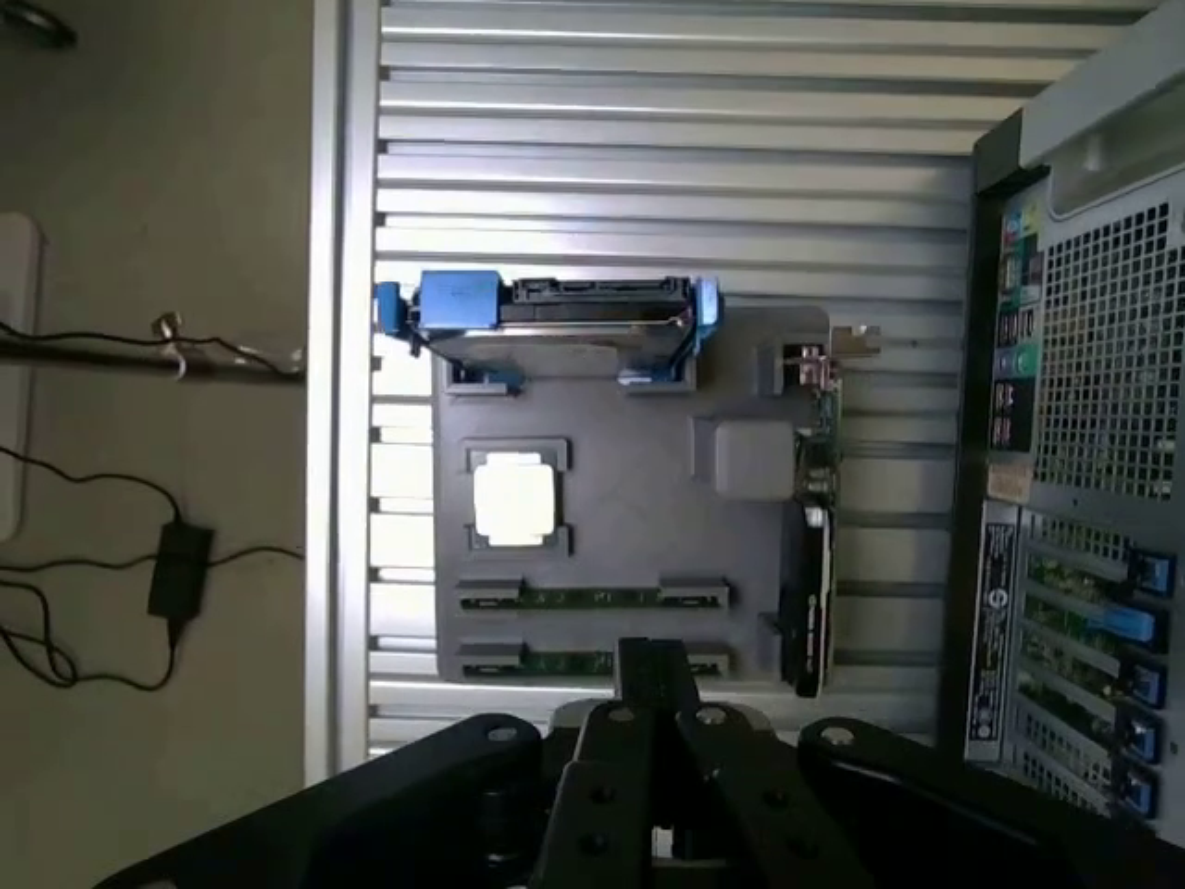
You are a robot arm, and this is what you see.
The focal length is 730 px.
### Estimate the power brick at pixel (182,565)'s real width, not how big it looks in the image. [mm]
91 mm

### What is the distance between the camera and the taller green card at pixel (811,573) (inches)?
12.9 in

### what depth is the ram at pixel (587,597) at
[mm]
399 mm

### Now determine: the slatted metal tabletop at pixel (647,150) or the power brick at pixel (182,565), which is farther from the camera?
the power brick

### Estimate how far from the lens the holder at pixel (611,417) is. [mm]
398 mm

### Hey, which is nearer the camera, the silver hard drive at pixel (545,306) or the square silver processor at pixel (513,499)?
the silver hard drive

